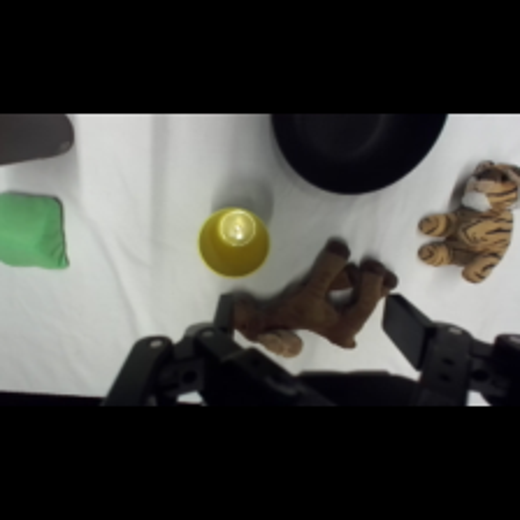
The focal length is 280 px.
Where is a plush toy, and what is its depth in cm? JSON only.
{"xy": [477, 235], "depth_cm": 31.1}
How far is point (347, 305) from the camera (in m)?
0.393
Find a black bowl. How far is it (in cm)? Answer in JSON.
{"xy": [344, 154], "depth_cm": 34.4}
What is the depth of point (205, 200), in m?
0.366
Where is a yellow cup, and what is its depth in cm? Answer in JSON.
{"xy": [233, 242], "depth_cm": 37.6}
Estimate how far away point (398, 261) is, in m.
0.392
